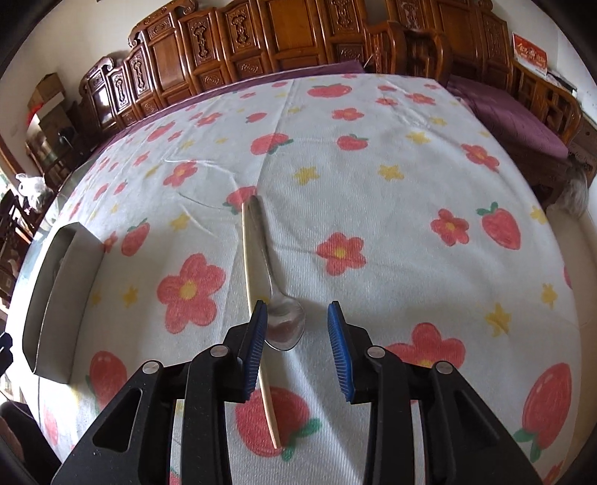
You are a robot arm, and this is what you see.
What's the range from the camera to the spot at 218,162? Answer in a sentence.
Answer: Relative to the camera, the spot at 218,162 sits at a depth of 25.9 centimetres.
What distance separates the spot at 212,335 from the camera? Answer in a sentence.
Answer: The spot at 212,335 has a depth from the camera of 14.6 centimetres.
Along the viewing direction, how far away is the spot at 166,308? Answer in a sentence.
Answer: In camera coordinates, the spot at 166,308 has a depth of 16.4 centimetres.
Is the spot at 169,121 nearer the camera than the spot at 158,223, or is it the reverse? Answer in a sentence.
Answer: Of the spot at 169,121 and the spot at 158,223, the one in front from the camera's view is the spot at 158,223.
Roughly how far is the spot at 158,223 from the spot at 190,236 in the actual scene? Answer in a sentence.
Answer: The segment joining the spot at 158,223 and the spot at 190,236 has a length of 6.1 centimetres.
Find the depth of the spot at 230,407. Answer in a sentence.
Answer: Seen from the camera, the spot at 230,407 lies at a depth of 11.7 centimetres.
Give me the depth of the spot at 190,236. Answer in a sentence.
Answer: Relative to the camera, the spot at 190,236 sits at a depth of 20.1 centimetres.
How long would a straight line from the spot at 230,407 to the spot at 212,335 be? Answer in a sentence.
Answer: The distance separating the spot at 230,407 and the spot at 212,335 is roughly 5.2 centimetres.
